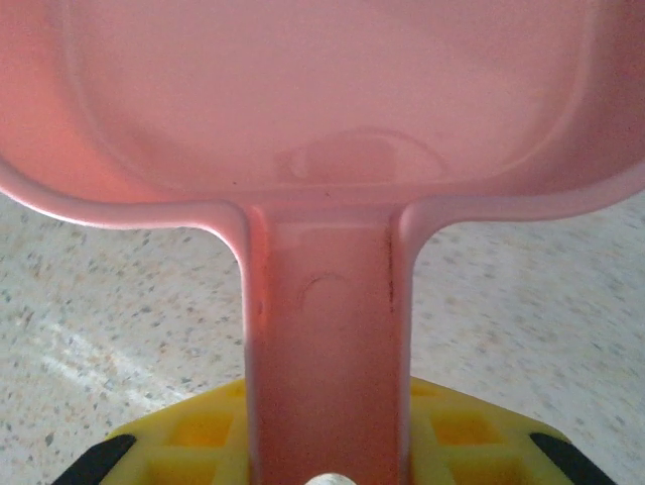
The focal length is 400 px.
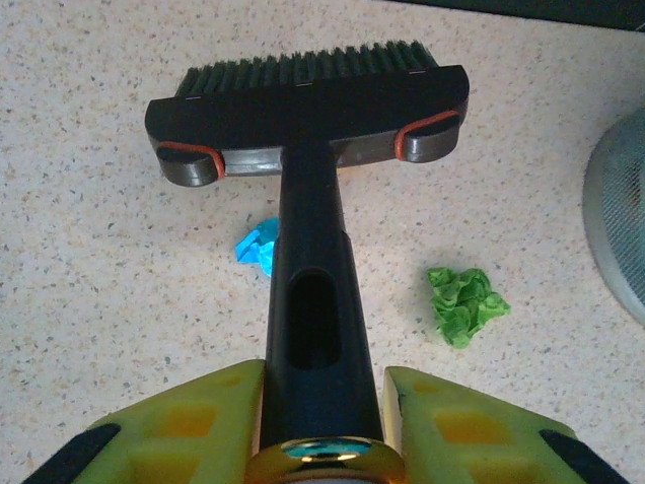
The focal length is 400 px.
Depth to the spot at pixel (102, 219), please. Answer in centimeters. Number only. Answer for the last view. 24.7
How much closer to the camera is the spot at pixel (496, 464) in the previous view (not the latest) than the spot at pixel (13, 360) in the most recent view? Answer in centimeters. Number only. 16.7
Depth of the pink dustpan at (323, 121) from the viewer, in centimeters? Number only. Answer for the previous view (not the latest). 8.6
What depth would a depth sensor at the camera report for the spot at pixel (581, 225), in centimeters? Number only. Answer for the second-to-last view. 19.5
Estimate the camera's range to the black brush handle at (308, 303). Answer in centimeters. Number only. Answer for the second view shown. 9.6
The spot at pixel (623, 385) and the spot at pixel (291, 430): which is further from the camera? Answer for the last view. spot at pixel (623, 385)
